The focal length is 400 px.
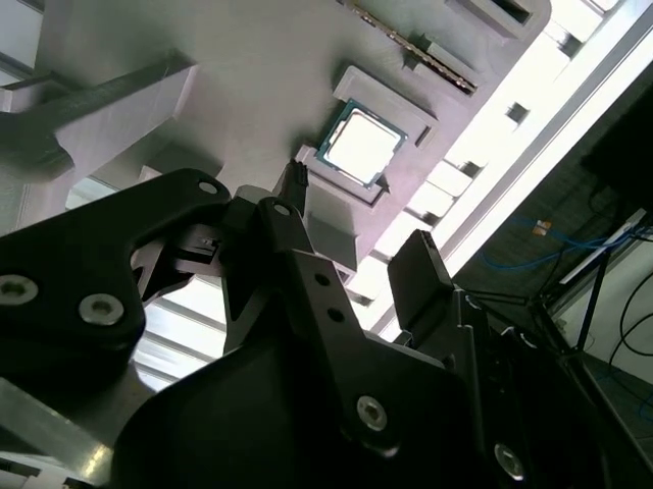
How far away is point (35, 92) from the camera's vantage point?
0.20 meters

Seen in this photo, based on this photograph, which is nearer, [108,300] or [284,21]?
[108,300]

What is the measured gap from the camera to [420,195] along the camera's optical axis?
255mm

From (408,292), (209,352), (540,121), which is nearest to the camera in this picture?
(408,292)

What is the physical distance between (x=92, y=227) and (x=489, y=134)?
0.22m

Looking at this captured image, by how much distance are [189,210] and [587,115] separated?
23.2 cm

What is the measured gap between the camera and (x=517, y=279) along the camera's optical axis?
4.318ft

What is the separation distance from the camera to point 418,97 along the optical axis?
0.710 feet

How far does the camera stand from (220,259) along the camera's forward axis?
0.11 metres

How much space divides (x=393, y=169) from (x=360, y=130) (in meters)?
0.04

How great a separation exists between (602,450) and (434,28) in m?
0.19

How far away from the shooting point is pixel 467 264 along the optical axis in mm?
1296

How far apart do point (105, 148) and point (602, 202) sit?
52.98 inches

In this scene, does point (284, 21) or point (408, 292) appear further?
point (284, 21)

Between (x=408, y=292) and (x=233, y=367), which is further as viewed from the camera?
(x=408, y=292)

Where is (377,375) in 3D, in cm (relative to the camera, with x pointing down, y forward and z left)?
(2.4, 7.2, -0.9)

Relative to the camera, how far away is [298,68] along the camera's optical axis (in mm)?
211

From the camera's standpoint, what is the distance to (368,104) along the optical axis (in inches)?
8.27

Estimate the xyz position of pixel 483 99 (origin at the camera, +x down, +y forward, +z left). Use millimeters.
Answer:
(-78, 217, -85)

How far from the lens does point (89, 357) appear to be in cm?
6.0

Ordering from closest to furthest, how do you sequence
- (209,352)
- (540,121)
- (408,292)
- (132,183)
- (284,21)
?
(408,292) < (284,21) < (540,121) < (132,183) < (209,352)

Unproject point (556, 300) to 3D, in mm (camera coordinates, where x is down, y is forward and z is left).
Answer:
(181, 1249, -720)

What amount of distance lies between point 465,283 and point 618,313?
0.46 m
